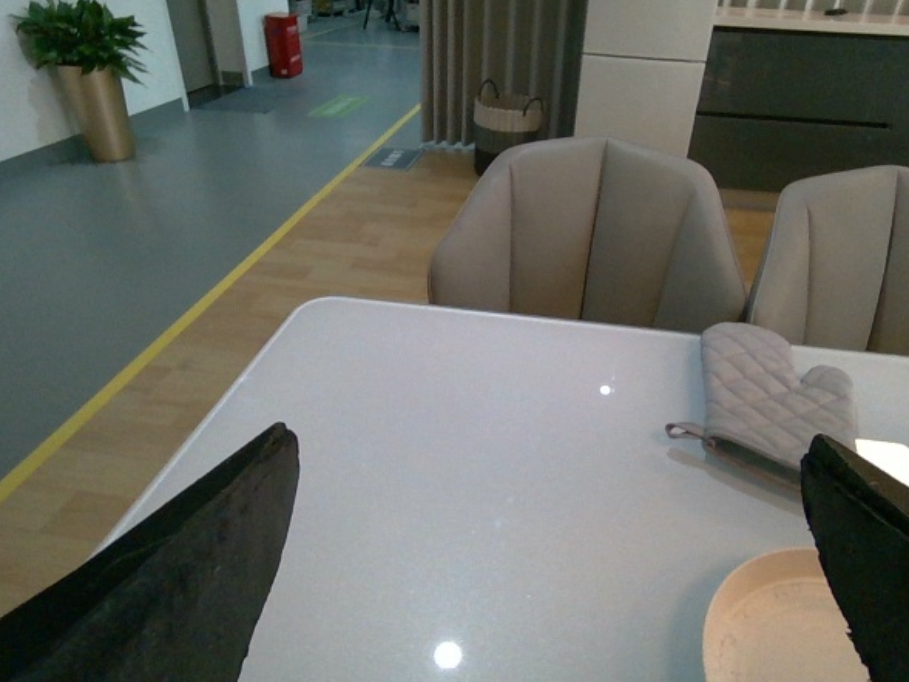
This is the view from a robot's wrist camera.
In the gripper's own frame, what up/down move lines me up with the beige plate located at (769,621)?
Down by 13.6 inches

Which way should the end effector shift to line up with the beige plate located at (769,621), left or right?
Right

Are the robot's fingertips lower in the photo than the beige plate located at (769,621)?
No

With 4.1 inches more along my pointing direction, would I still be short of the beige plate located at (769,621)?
Yes

